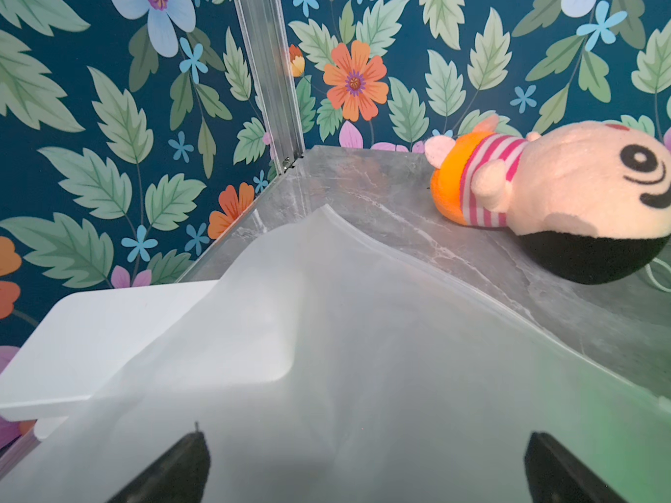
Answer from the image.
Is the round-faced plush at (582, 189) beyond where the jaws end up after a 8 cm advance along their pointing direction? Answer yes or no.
yes
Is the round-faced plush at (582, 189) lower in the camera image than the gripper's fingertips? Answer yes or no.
no
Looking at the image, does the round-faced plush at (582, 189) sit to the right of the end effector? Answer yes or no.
yes
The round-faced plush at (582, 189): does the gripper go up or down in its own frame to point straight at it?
up
